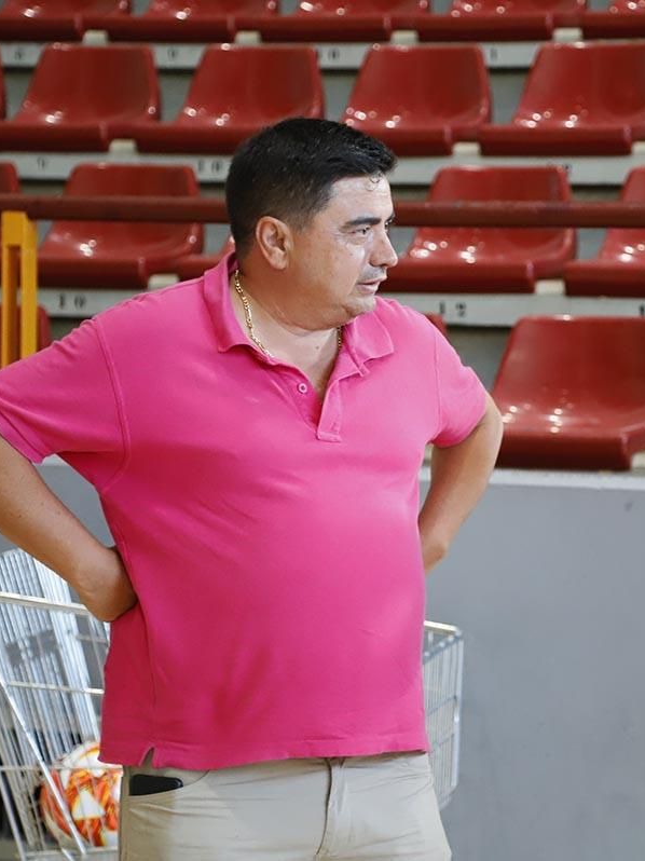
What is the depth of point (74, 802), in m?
2.594
